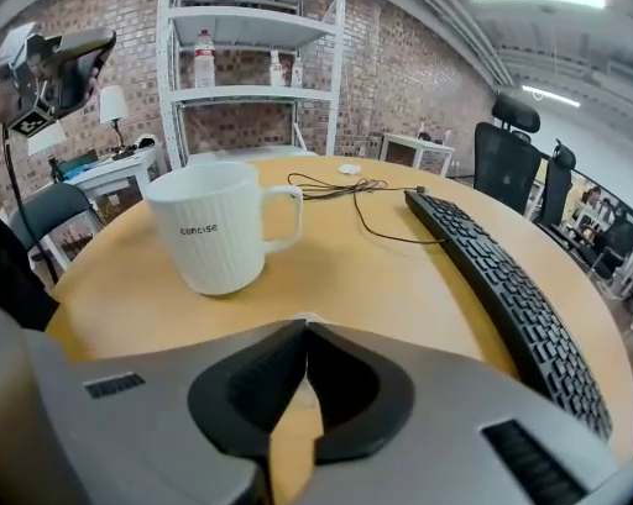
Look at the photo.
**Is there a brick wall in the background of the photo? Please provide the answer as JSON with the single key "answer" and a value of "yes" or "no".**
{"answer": "yes"}

**Can you tell how far the cup at column 220, row 226 is from the camera? [millimetres] Number only.**
118

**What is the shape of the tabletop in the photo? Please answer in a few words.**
Rounded, with a curved edge

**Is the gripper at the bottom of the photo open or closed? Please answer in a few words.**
Slightly open, with the tips nearly together

